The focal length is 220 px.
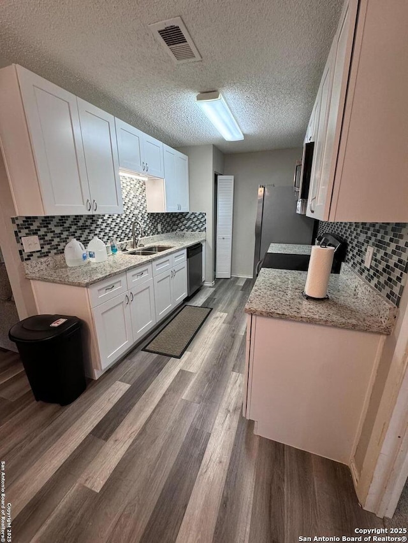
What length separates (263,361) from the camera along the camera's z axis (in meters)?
1.28

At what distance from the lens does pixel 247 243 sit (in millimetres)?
4559

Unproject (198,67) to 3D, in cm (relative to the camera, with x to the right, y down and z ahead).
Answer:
(-4, -150, 159)

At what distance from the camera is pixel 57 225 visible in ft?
6.81

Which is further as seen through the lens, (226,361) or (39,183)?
(226,361)

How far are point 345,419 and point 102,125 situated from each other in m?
2.94

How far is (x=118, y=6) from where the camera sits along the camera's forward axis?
1104mm

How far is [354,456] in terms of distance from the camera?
1.24 m

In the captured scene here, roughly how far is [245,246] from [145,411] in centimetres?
361

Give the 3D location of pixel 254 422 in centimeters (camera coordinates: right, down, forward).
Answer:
(36, 108, 155)

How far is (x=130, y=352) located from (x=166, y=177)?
2403 millimetres

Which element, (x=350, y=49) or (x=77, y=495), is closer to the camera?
(x=350, y=49)

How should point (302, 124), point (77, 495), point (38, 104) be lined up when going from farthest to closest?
point (302, 124) > point (38, 104) > point (77, 495)

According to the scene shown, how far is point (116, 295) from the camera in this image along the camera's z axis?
1.99 meters

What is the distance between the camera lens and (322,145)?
113 cm

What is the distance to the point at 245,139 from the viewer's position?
10.9ft

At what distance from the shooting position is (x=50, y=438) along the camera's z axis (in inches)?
56.4

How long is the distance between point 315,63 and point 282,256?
1.62m

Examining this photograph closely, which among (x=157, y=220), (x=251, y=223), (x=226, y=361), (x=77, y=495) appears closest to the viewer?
(x=77, y=495)

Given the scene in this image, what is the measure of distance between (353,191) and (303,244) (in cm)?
256

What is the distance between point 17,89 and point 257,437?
9.13ft

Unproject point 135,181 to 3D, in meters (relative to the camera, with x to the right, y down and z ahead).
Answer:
(-0.98, -1.29, 3.12)

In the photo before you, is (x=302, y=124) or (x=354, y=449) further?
(x=302, y=124)
